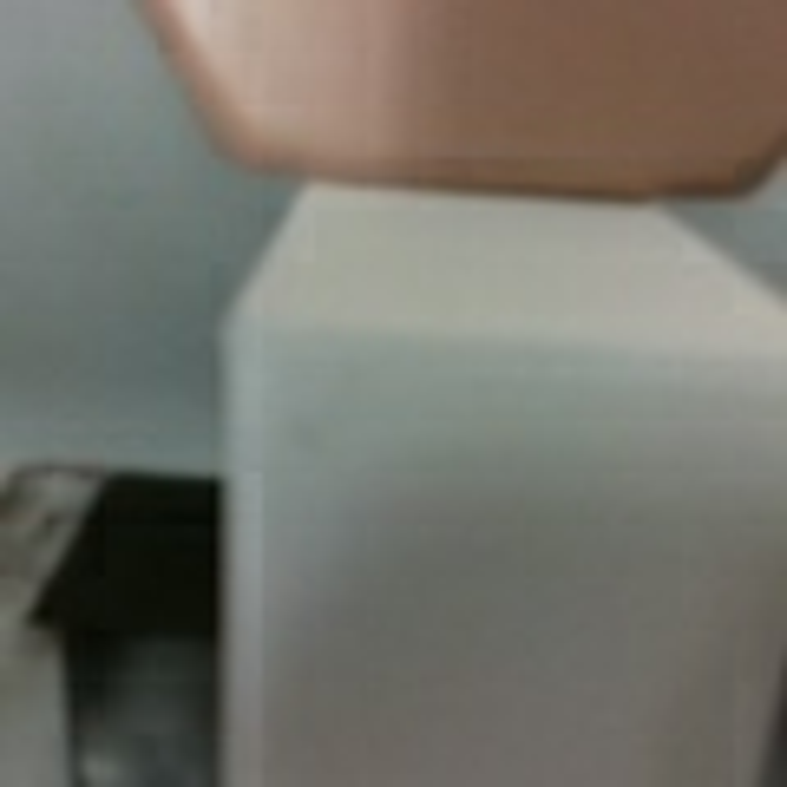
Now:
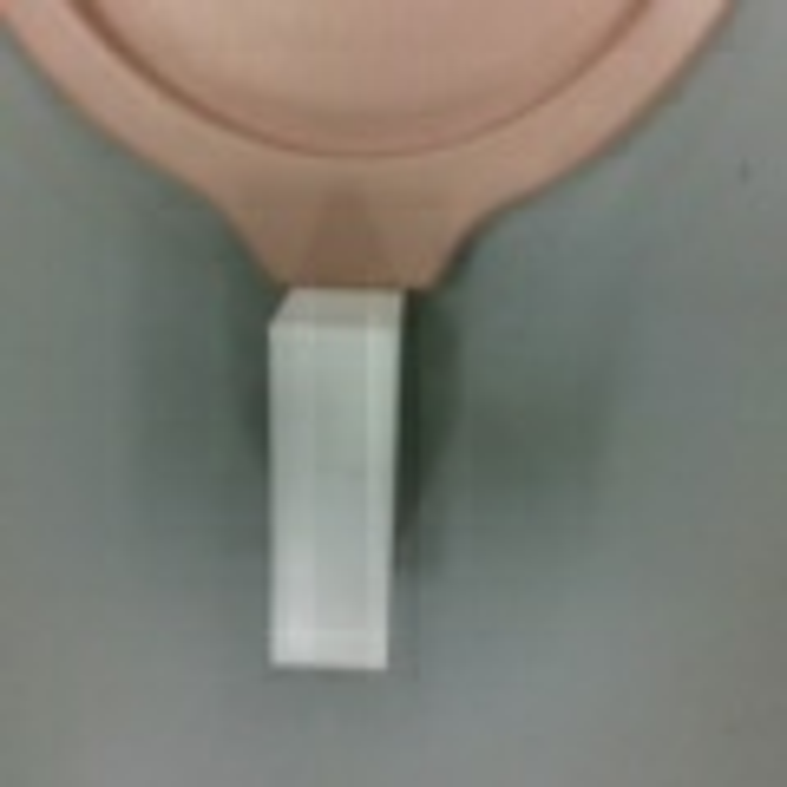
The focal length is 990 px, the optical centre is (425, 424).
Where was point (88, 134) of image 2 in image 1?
out of view
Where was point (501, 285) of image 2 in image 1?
out of view
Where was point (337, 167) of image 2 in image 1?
out of view
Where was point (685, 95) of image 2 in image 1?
out of view
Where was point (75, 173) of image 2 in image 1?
out of view
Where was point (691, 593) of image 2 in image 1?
out of view
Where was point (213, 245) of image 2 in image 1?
out of view
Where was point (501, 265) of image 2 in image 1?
out of view
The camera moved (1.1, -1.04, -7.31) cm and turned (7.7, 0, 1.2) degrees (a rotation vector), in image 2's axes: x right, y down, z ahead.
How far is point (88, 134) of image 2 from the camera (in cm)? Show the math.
In image 1: out of view, so can't triangulate
Estimated depth ≈ 17.8 cm
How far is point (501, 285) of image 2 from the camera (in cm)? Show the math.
In image 1: out of view, so can't triangulate
Estimated depth ≈ 18.5 cm
